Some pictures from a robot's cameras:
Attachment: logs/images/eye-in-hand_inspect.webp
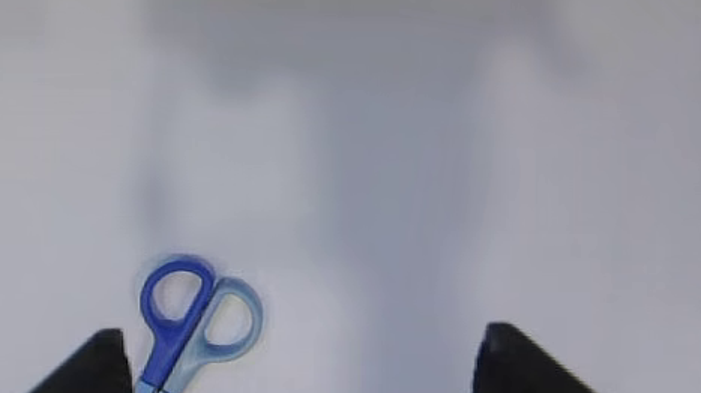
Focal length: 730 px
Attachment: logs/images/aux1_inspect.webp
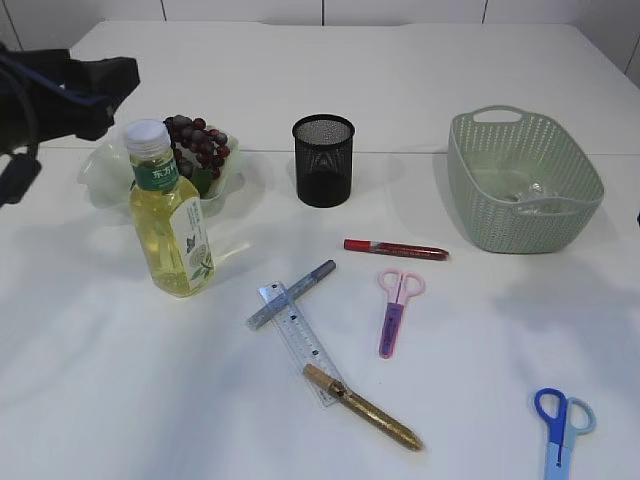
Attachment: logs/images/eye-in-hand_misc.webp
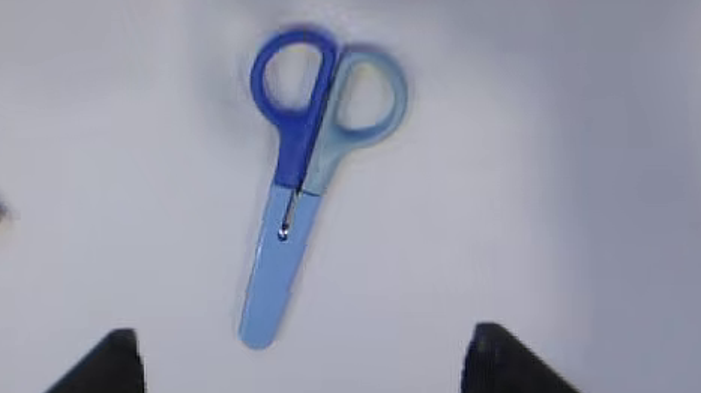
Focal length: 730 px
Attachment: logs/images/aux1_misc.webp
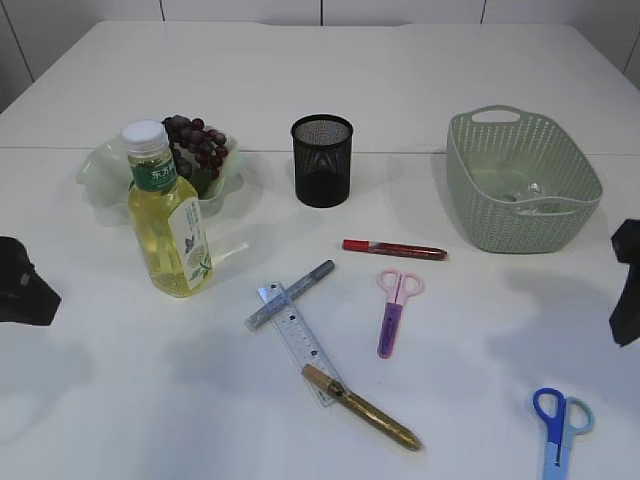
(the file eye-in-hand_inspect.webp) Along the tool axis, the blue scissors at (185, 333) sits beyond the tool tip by 6.4 inches.
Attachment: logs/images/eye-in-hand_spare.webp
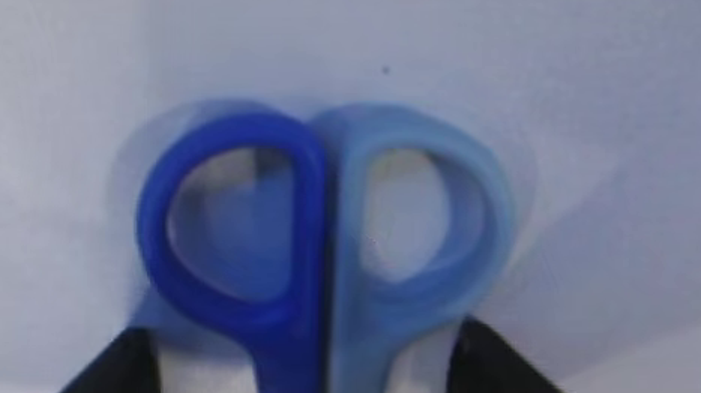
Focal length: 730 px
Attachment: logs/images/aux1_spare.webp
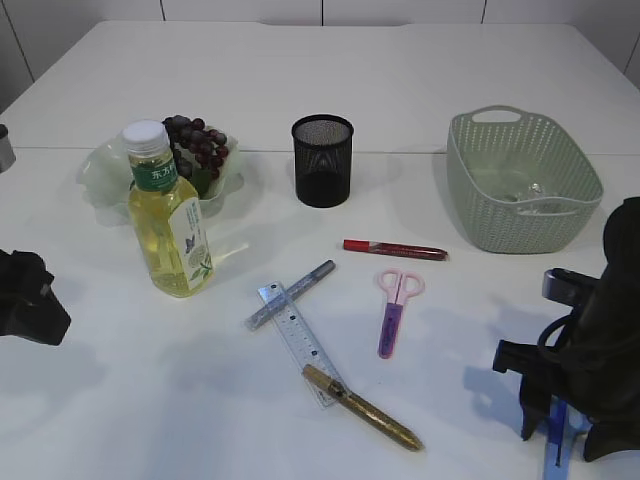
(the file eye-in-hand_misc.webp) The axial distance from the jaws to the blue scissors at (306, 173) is 5.3 inches.
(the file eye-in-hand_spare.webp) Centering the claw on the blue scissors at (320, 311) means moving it 0.1 inches right and 0.5 inches up.
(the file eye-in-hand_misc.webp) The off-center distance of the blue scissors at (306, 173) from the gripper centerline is 0.2 inches right.
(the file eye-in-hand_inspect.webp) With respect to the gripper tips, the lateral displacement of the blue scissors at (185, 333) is 1.8 inches left.
